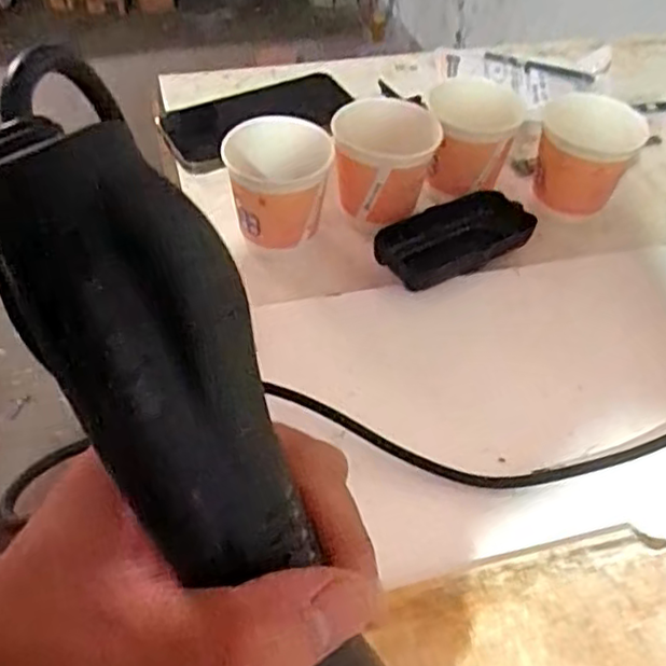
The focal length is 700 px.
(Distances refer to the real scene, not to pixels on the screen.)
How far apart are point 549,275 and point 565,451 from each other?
0.134 metres

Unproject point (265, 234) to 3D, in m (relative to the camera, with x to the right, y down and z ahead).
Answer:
(-0.044, -0.064, 0.454)

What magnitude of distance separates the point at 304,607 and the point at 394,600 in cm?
17.2

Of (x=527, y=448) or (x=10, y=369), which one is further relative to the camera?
(x=10, y=369)

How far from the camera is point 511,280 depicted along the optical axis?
0.456 m

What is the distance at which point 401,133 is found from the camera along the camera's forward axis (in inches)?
18.05

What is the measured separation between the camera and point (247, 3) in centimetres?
212.7

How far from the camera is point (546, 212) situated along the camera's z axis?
508 mm

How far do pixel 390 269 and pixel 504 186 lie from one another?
0.137m

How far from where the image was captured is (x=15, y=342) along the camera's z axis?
3.924 feet

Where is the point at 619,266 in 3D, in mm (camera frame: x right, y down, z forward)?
(194, -45, 476)

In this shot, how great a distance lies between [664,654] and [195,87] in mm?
515

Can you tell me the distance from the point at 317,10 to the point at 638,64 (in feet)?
5.287

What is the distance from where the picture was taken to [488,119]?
0.477m

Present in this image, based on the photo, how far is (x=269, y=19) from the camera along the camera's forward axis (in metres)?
2.160

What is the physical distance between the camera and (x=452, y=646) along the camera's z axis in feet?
0.981

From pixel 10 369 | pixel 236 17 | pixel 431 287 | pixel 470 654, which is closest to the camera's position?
pixel 470 654

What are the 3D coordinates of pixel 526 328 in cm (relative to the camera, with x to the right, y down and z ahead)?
(11.9, -0.3, 43.3)

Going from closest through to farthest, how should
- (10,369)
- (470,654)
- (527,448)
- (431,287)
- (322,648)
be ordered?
1. (322,648)
2. (470,654)
3. (527,448)
4. (431,287)
5. (10,369)

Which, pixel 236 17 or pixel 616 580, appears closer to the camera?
pixel 616 580

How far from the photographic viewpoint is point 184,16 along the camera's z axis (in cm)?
208.7

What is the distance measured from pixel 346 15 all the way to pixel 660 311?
1.913 metres

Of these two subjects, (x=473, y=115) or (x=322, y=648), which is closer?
(x=322, y=648)
